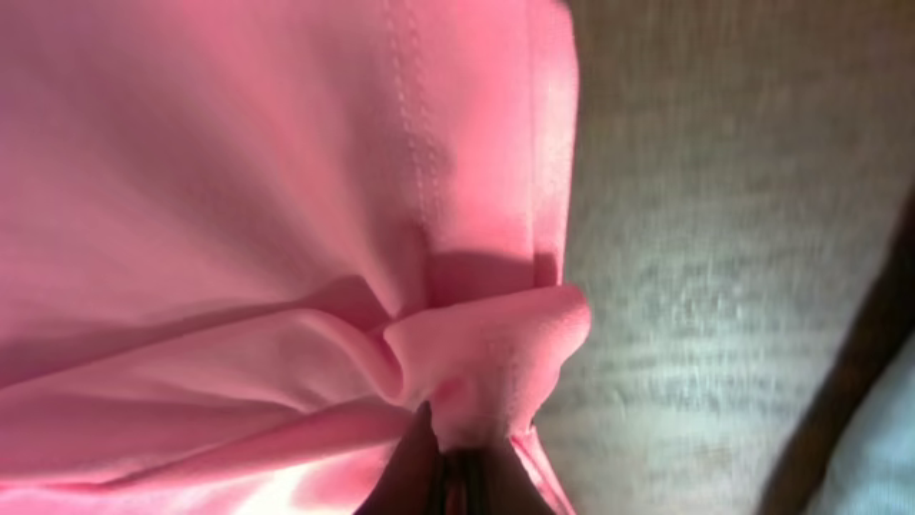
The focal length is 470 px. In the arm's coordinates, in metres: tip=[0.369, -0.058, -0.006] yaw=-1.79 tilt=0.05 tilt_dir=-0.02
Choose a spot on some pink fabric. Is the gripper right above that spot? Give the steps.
Pink fabric: at (283, 159)
Where the gripper would land: (452, 413)
Error right in the picture: about -0.028 m
Error up in the picture: about 0.053 m
Picture right, in the arm's axes = (cos(yaw), sin(yaw)) = (cos(-1.79), sin(-1.79)) = (-0.217, -0.976)
Picture up, in the arm's axes = (-sin(yaw), cos(yaw)) = (0.976, -0.217)
Move = error right * picture right + error up * picture up = -0.028 * (-0.217, -0.976) + 0.053 * (0.976, -0.217) = (0.058, 0.016) m
Goal = tip + move = (0.369, -0.058) + (0.058, 0.016) = (0.427, -0.042) m
Distance to move = sqrt(0.058^2 + 0.016^2) = 0.060 m
Lined up (within 0.02 m)? 0.060 >= 0.02, so no
